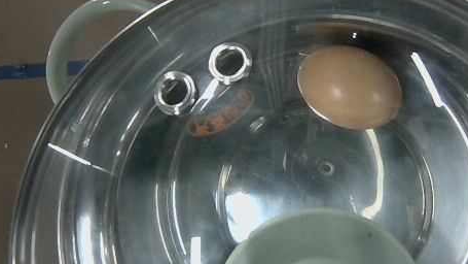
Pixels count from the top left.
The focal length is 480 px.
Measured across, the egg seen at column 348, row 85 comes to 5.8 cm.
The lid seen at column 133, row 197 and the egg seen at column 348, row 85 are 12.2 cm apart.
